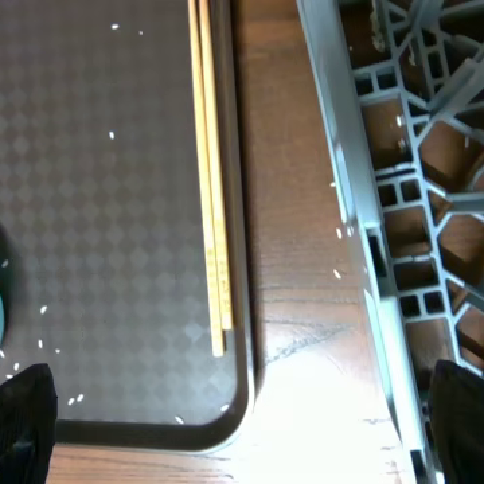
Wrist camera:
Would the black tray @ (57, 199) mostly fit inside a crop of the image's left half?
yes
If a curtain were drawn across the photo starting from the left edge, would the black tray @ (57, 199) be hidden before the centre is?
yes
